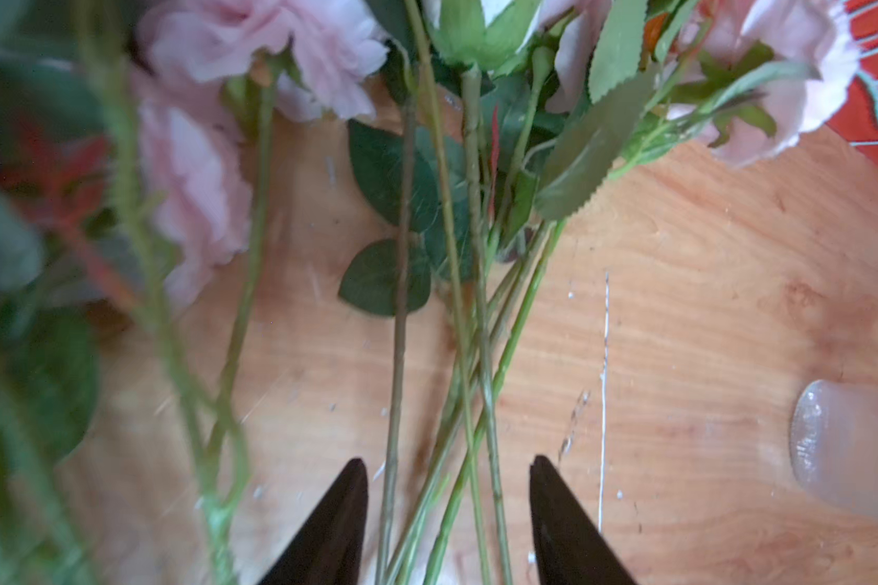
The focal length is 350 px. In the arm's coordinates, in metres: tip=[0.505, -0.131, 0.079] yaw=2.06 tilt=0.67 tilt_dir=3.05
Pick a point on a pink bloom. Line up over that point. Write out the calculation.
Pink bloom: at (234, 14)
Spot straight below the gripper: (384, 412)
Gap right in the picture ~ -0.054 m
Gap up in the picture ~ 0.115 m
Picture right, in the arm's axes = (cos(yaw), sin(yaw)) = (cos(2.06), sin(2.06)) = (-0.470, 0.883)
Picture up, in the arm's axes = (-sin(yaw), cos(yaw)) = (-0.883, -0.470)
Move = gap right * picture right + gap up * picture up = -0.054 * (-0.470, 0.883) + 0.115 * (-0.883, -0.470) = (-0.076, -0.102) m
New position = tip + move = (0.505, -0.131) + (-0.076, -0.102) = (0.429, -0.233) m
Distance to move = sqrt((-0.076)**2 + (-0.102)**2) = 0.127 m
Already lined up (within 0.02 m)? 0.127 >= 0.02, so no
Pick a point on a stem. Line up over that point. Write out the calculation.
Stem: at (470, 80)
Spot straight below the gripper: (384, 412)
Gap right in the picture ~ 0.016 m
Gap up in the picture ~ 0.115 m
Picture right, in the arm's axes = (cos(yaw), sin(yaw)) = (cos(2.06), sin(2.06)) = (-0.470, 0.883)
Picture up, in the arm's axes = (-sin(yaw), cos(yaw)) = (-0.883, -0.470)
Move = gap right * picture right + gap up * picture up = 0.016 * (-0.470, 0.883) + 0.115 * (-0.883, -0.470) = (-0.109, -0.040) m
New position = tip + move = (0.505, -0.131) + (-0.109, -0.040) = (0.396, -0.171) m
Distance to move = sqrt((-0.109)**2 + (-0.040)**2) = 0.116 m
Already lined up (within 0.02 m)? 0.116 >= 0.02, so no
